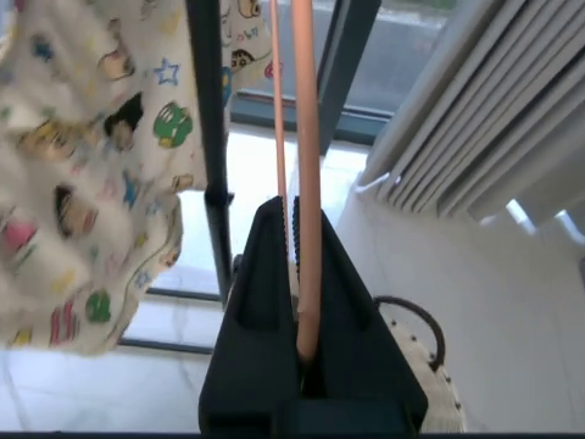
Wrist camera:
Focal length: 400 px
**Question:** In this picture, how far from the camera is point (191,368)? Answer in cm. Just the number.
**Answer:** 100

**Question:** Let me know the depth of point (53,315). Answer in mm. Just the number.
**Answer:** 312

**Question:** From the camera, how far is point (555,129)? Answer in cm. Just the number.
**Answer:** 95

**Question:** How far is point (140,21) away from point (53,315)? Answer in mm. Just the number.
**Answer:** 252

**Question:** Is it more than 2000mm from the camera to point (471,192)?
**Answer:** no

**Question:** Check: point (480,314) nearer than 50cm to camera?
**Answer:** no

